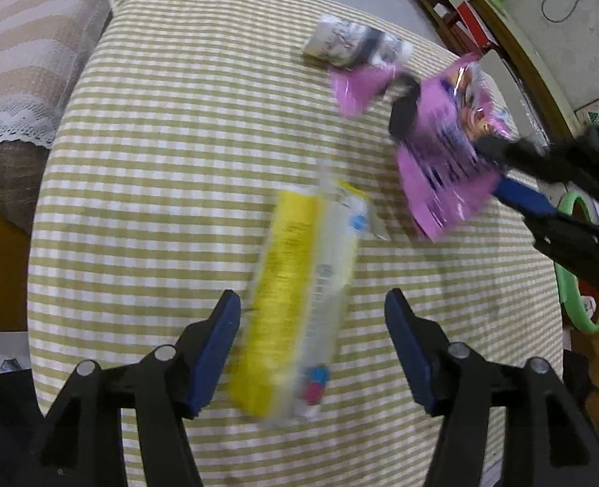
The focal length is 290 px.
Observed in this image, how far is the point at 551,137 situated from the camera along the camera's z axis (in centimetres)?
80.5

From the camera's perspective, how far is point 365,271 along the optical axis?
0.181 metres

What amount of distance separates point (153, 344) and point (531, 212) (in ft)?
0.736

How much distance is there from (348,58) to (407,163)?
0.102m

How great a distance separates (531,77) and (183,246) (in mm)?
1427

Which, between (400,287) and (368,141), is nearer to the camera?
(400,287)

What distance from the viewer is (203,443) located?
0.403 ft

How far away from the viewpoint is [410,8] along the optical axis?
1212 mm

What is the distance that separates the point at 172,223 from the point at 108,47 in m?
0.160

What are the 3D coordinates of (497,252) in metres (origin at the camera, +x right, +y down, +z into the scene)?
(0.191, 0.012, 0.236)

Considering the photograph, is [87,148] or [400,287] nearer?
[87,148]

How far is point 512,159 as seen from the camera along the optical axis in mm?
120

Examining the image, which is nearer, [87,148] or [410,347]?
[410,347]

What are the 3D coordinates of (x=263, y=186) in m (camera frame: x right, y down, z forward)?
(-0.021, -0.034, 0.171)

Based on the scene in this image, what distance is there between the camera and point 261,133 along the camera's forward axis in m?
0.178

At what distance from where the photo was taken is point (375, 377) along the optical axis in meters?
0.166

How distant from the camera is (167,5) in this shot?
0.177 meters
